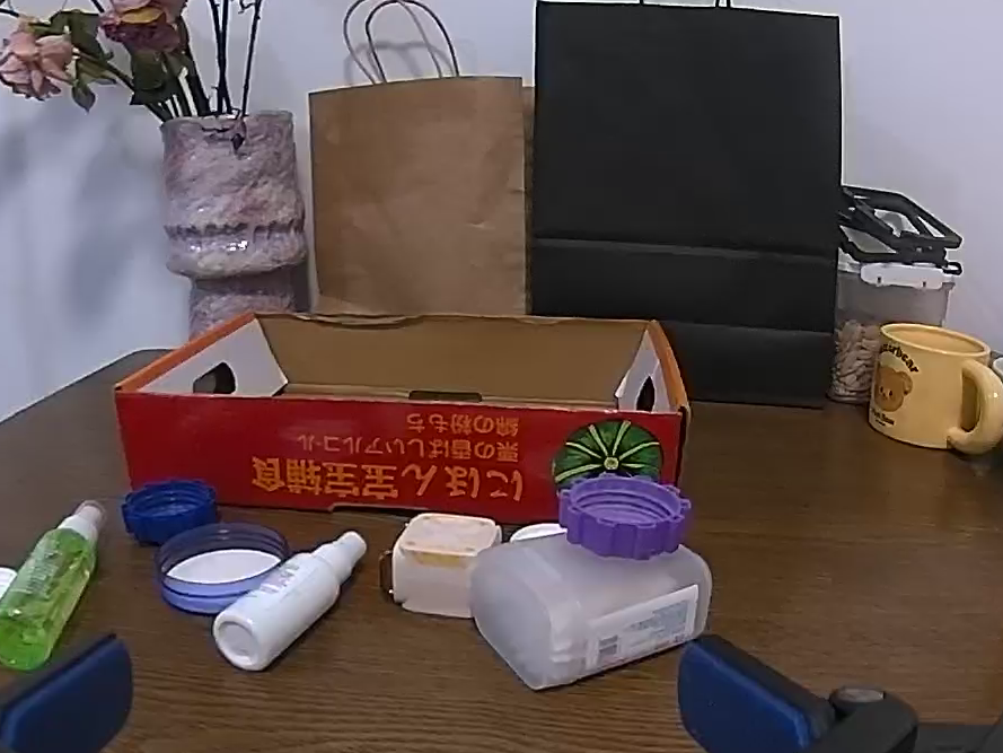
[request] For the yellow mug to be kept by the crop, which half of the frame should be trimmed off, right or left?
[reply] left
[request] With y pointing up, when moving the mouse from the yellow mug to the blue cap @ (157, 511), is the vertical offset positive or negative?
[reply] negative
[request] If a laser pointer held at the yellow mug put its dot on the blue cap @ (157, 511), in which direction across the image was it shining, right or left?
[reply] left
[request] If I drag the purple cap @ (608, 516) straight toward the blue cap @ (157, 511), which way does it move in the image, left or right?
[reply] left
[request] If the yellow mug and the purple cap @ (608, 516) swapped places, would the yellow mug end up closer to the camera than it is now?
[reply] yes
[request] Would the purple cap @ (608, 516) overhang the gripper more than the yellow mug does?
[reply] no
